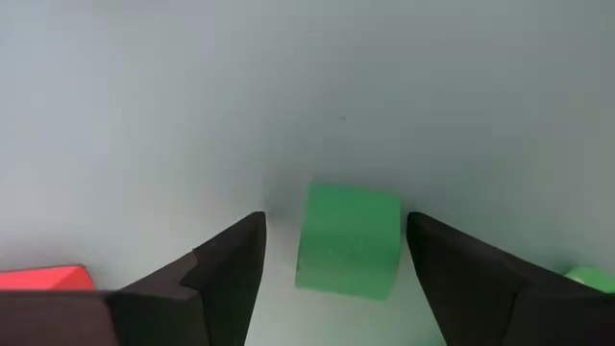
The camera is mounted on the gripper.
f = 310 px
If the bright red bar block near (67, 278) should be pushed away from the green block near (351, 232), do the fingers go on its left or right side in the camera image?
right
Which way, right or left in the image, would the bright red bar block near (67, 278) be shoved if the green block near (351, 232) were pushed straight into it?
left
